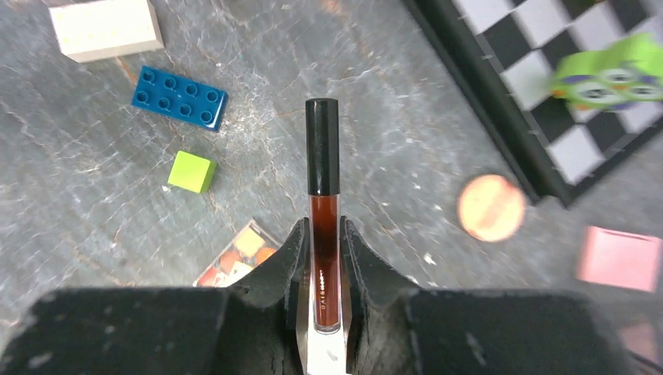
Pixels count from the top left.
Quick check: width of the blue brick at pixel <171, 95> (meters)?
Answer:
0.03 m.
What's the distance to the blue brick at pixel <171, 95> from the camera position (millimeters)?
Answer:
255 mm.
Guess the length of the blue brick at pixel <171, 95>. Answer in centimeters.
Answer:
7 cm.
